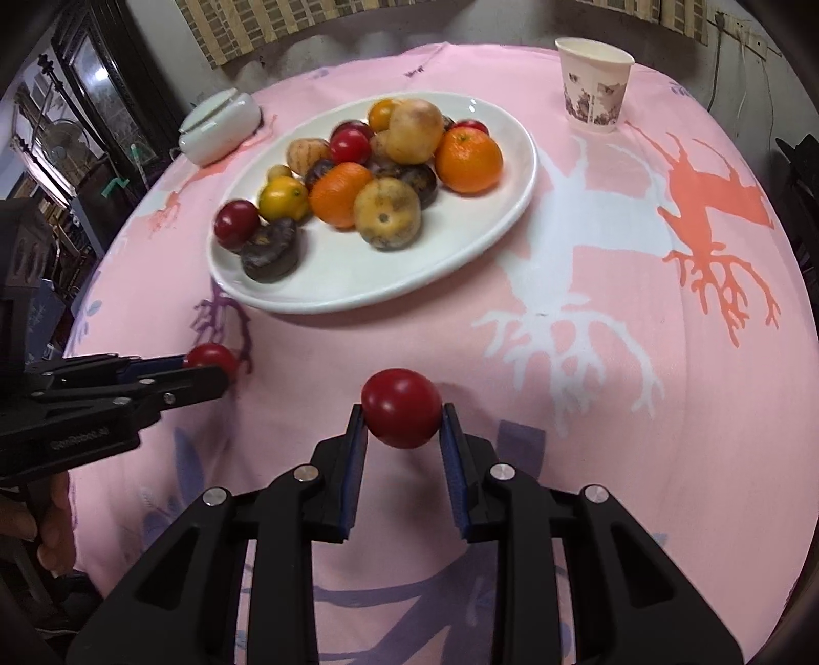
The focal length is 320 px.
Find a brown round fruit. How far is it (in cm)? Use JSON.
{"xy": [388, 206], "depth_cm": 16.2}
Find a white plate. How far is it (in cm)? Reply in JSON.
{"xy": [339, 273], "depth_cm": 19.0}
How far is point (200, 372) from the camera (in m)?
0.135
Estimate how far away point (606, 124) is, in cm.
19.7
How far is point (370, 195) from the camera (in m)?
0.161
